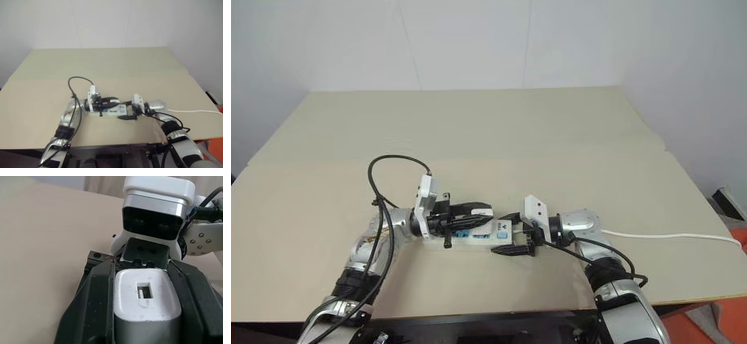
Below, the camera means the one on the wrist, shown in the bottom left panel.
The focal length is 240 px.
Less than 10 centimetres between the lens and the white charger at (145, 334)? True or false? True
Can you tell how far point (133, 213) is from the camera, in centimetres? 16.3 centimetres
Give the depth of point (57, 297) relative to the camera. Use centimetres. 25.4 centimetres
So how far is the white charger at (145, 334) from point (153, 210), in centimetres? 9.8 centimetres
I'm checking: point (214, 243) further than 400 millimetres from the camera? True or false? False
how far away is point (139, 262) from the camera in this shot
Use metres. 0.189 metres
